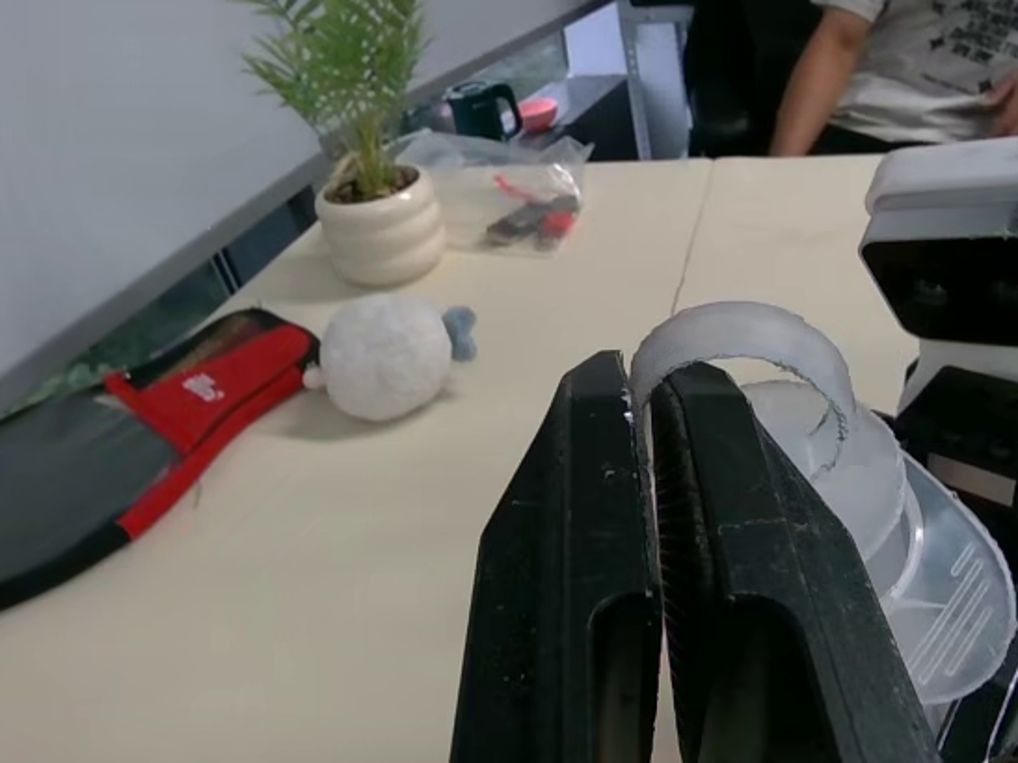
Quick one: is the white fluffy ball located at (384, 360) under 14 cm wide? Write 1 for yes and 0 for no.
1

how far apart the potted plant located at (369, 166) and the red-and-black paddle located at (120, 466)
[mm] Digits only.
275

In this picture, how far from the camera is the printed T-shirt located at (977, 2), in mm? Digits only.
991

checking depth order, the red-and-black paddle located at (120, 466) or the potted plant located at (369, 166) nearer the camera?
red-and-black paddle

